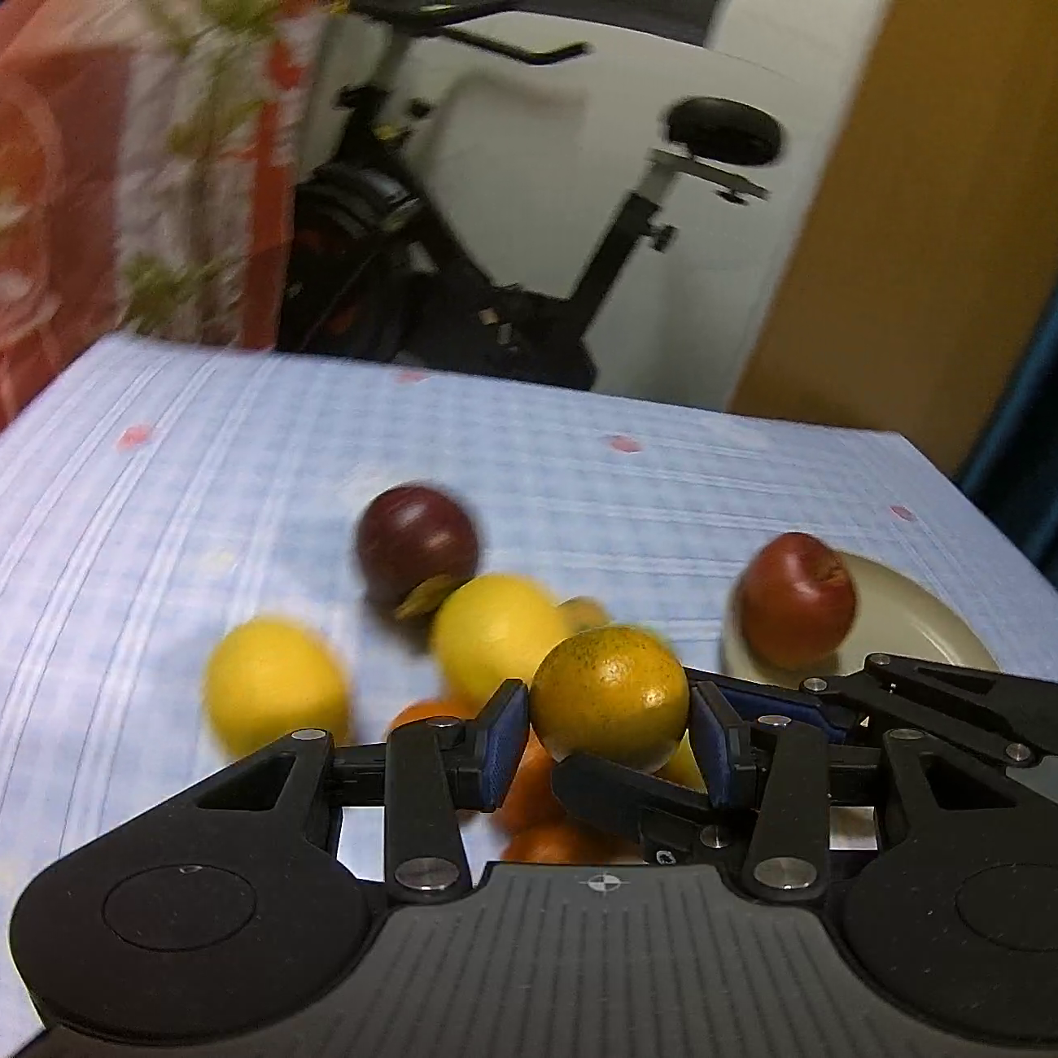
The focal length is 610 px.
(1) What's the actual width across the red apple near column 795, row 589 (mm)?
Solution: 63
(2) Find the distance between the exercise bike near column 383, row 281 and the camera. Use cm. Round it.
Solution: 103
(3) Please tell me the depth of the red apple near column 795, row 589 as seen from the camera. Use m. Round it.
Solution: 0.28
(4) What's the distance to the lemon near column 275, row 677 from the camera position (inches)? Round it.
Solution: 7
